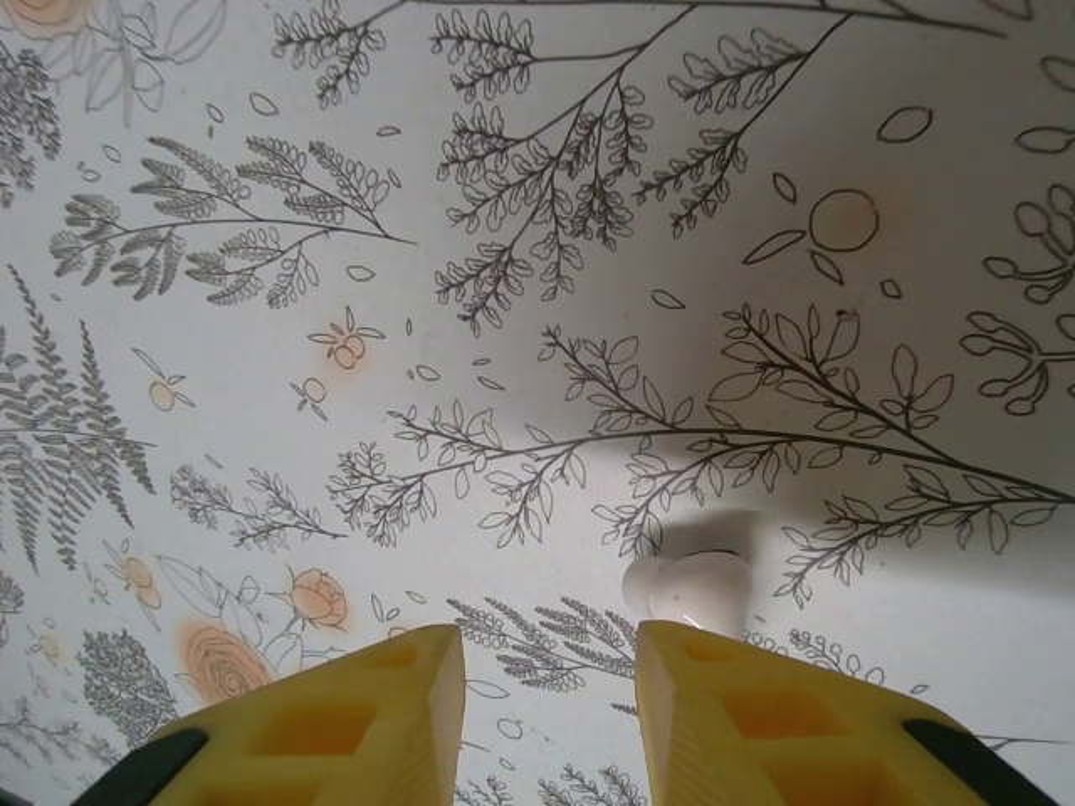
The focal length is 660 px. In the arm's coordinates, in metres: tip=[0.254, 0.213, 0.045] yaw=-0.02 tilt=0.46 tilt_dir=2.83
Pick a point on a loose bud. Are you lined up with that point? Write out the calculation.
Loose bud: at (689, 585)
Where the gripper would land: (627, 539)
Gap right in the picture: about 0.013 m
Gap up in the picture: about -0.002 m
Picture right, in the arm's axes = (cos(yaw), sin(yaw)) = (cos(-0.02), sin(-0.02)) = (1.000, -0.020)
Picture up, in the arm's axes = (-sin(yaw), cos(yaw)) = (0.020, 1.000)
Move = gap right * picture right + gap up * picture up = 0.013 * (1.000, -0.020) + (-0.002) * (0.020, 1.000) = (0.013, -0.002) m
Goal = tip + move = (0.254, 0.213) + (0.013, -0.002) = (0.267, 0.211) m
Length of the move = sqrt(0.013^2 + (-0.002)^2) = 0.013 m
Lined up (within 0.02 m)? 0.013 < 0.02, so yes
